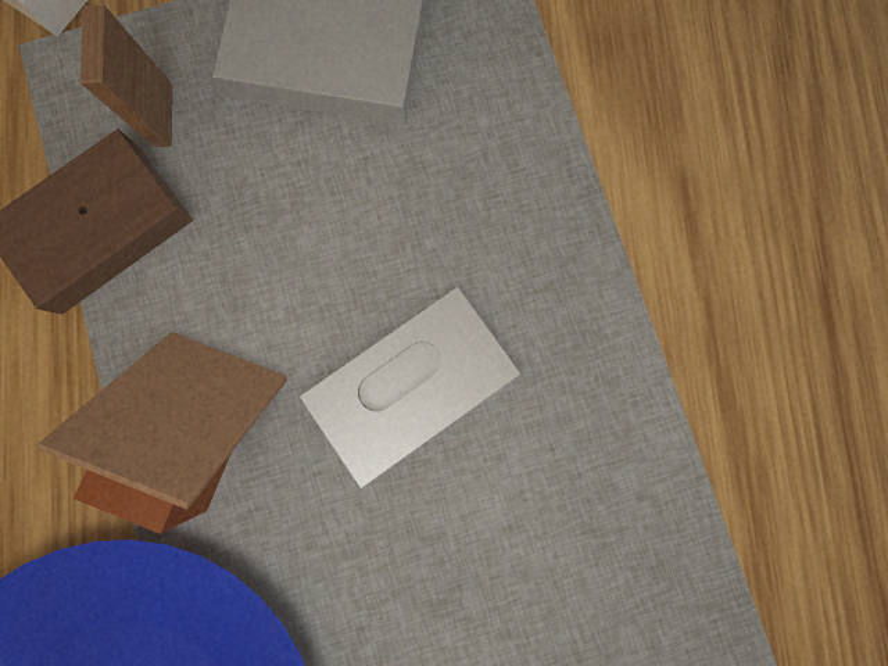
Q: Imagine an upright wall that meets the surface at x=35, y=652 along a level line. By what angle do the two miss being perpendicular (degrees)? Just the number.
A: 21
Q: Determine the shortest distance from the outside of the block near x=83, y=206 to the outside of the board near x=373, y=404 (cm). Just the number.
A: 12.2
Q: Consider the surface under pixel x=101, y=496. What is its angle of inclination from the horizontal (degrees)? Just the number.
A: 0
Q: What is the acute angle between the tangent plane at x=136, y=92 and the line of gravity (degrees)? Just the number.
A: 0
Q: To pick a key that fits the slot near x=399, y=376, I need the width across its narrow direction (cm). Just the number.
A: 2.1
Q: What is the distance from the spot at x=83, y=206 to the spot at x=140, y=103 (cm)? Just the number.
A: 6.4
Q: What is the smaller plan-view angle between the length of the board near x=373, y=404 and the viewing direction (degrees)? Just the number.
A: 53
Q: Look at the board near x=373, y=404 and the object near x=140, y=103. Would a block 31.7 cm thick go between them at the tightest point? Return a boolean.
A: False
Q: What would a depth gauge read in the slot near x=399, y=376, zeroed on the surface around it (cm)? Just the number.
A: 0.6
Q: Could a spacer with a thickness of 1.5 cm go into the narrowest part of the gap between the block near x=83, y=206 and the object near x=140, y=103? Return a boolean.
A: False
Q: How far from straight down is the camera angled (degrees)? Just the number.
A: 7
